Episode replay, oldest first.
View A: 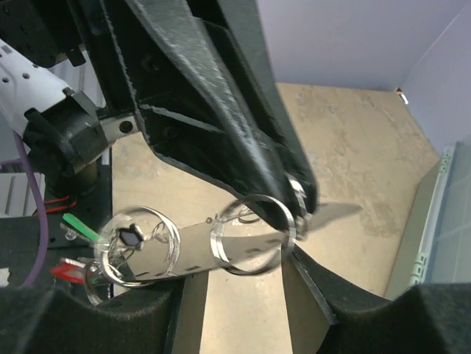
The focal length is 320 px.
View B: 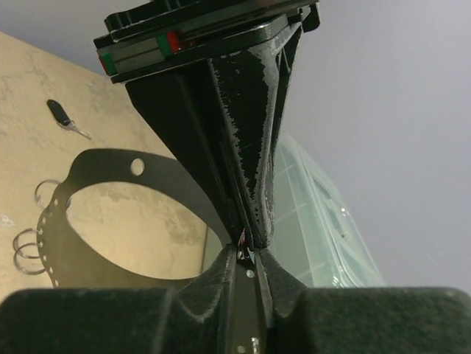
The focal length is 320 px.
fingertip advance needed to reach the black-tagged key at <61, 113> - 34 cm
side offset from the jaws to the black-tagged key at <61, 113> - left 27 cm
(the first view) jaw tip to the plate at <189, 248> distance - 5 cm
